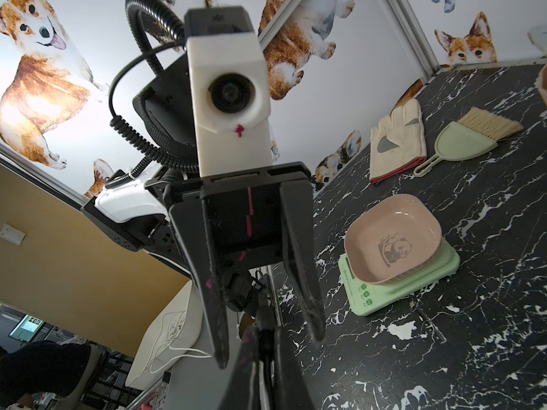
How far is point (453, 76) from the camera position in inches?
23.69

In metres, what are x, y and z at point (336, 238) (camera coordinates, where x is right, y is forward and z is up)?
(0.157, 0.575, -0.080)

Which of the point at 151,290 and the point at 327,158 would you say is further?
the point at 151,290

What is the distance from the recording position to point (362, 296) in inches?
16.08

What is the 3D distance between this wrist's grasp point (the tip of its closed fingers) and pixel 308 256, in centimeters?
4.0

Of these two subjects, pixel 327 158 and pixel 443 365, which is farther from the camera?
pixel 327 158

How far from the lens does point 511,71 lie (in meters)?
0.48

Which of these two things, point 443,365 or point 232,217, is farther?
point 443,365

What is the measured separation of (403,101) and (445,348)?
0.69m

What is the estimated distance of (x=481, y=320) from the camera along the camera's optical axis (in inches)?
11.48

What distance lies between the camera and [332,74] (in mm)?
704

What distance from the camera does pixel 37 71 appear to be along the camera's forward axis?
60.6 centimetres

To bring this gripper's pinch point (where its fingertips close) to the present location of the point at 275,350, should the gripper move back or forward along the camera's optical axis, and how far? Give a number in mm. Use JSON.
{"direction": "back", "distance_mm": 17}

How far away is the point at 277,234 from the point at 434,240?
0.935 ft

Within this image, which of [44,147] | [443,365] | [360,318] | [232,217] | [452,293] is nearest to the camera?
[232,217]

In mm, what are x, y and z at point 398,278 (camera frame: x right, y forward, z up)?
(187, 346, -103)

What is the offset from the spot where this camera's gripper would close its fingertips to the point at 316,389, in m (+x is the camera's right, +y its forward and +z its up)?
(0.074, 0.299, -0.246)

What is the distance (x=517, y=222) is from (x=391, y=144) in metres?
0.34

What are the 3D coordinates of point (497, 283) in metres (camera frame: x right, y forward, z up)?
(0.292, 0.302, -0.095)

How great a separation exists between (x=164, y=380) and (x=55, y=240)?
2.336 ft

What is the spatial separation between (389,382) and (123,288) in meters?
1.19

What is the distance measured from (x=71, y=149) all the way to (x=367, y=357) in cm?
91.4

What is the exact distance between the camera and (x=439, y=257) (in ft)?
1.10

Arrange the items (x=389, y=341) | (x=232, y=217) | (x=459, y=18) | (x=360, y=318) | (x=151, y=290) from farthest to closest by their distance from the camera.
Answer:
(x=151, y=290), (x=459, y=18), (x=360, y=318), (x=389, y=341), (x=232, y=217)

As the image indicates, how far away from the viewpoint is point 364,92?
2.407 ft

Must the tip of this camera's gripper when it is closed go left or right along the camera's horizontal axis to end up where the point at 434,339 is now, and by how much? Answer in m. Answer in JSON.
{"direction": "right", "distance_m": 0.221}

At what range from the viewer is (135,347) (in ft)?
4.05
